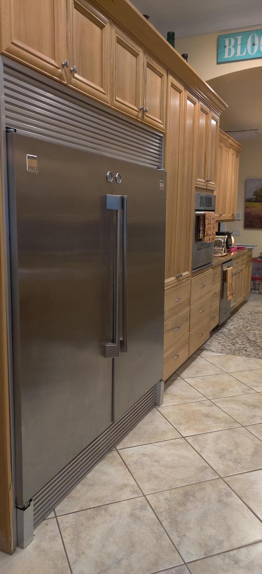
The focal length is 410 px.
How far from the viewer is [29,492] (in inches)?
63.7

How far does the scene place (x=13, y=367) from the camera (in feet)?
4.96

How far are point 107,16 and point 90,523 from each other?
2289 millimetres

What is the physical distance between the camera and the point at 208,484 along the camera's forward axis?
2.06m

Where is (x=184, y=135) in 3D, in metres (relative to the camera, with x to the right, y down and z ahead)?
(0.39, -1.10, 2.98)

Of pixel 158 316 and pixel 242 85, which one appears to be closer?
pixel 158 316

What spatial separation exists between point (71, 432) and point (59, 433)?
10cm

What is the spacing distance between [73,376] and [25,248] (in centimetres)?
66

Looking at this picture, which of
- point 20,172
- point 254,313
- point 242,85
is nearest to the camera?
point 20,172

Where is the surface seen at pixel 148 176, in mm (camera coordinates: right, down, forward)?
(100, -638, 2361)

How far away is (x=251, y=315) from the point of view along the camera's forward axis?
5.71 m

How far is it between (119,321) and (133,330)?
25 centimetres

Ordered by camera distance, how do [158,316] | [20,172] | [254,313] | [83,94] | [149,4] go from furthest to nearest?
[254,313] → [149,4] → [158,316] → [83,94] → [20,172]

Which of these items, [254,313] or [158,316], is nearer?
[158,316]

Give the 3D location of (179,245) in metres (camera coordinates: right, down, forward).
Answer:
(0.37, -0.31, 3.09)

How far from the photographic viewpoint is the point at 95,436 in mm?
2100

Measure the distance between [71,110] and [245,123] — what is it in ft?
16.5

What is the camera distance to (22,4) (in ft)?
4.61

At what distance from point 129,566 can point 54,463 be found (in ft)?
1.62

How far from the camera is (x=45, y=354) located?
5.36 feet

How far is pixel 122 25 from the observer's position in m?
2.03

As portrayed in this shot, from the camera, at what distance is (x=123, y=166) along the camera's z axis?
2.09 metres
